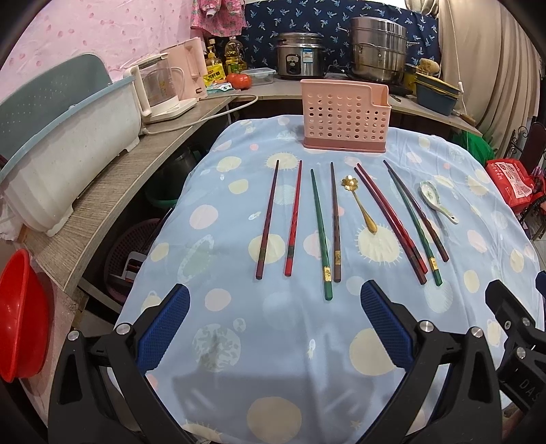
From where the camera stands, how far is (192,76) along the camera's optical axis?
0.555 metres

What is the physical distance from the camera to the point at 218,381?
6.06 inches

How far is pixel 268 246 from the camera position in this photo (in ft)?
0.863

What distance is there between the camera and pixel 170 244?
0.905ft

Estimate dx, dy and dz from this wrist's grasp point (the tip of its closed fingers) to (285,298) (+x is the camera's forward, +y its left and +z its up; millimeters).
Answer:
(83, -13, -47)

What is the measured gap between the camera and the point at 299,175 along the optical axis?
356 millimetres

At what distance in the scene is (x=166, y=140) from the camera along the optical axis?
0.400m

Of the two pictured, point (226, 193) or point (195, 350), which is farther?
point (226, 193)

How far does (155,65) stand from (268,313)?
2.231 feet

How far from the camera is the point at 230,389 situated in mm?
149

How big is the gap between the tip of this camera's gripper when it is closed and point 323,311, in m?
0.104

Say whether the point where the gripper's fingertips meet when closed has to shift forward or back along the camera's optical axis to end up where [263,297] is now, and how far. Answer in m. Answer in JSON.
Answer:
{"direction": "forward", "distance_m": 0.086}

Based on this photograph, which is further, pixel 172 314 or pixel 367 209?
pixel 367 209

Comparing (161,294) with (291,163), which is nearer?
(161,294)

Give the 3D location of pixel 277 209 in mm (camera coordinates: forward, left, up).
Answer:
(306, -6, 17)

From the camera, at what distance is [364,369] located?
0.150m

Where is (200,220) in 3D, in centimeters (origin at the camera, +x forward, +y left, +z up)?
(30.3, 10.9, 0.2)

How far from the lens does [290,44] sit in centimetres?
71.6

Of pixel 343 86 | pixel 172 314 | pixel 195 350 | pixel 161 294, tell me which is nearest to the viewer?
pixel 172 314

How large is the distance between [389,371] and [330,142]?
1.348 ft

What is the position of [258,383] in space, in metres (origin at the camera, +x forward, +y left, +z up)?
(0.152, 0.014, -0.150)

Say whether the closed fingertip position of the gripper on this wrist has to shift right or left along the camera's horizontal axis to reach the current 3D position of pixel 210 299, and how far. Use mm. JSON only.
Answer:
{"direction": "left", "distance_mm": 70}

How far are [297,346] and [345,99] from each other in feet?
1.319

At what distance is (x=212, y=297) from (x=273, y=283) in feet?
0.235

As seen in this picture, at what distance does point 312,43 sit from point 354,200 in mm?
903

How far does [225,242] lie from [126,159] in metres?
0.334

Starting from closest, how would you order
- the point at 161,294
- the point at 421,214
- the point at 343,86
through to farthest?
the point at 161,294
the point at 421,214
the point at 343,86
